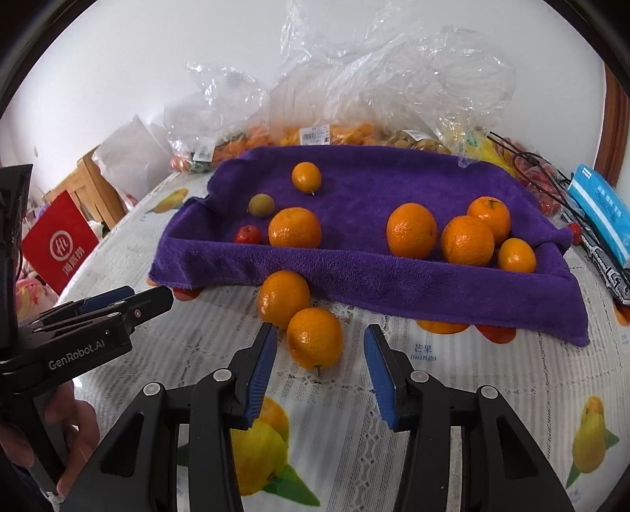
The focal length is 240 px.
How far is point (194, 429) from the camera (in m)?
0.050
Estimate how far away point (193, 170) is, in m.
0.368
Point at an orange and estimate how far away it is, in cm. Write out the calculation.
Position in the image: (314, 337)
Opposite edges: (309, 307), (319, 368)
Apparent span = √((319 - 309)² + (368 - 307)²) = 62 px
Real span ≈ 3.4 cm
Distance from the camera = focal length × real span / apparent span = 240 × 3.4 / 62 = 13.2 cm
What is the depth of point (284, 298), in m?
0.140
